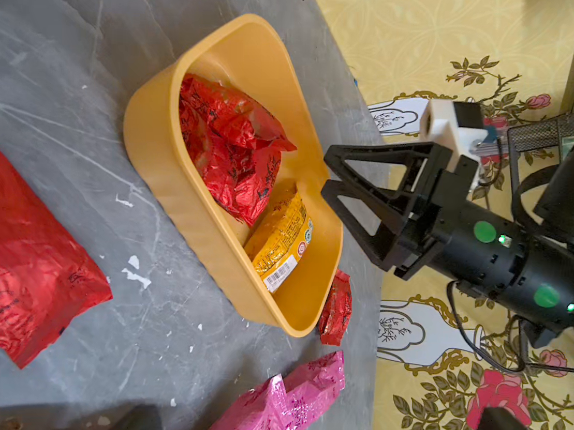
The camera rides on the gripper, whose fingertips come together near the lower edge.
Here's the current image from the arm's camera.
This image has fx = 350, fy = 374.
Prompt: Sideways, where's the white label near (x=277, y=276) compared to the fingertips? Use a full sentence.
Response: Compared with the fingertips, the white label near (x=277, y=276) sits off to the side by 35 millimeters to the left.

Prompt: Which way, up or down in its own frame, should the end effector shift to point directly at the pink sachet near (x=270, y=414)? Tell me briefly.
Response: Go down.

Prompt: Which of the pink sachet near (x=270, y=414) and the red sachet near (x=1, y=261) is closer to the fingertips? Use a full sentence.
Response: Comparing the red sachet near (x=1, y=261) with the pink sachet near (x=270, y=414), the fingertips are nearer to the red sachet.

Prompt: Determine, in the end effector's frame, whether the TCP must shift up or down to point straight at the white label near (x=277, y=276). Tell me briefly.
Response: Go down.

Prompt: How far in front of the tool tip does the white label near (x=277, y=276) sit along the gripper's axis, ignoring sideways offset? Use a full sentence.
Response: Moving straight along its axis, the tool tip reaches the level of the white label near (x=277, y=276) after 233 millimeters.

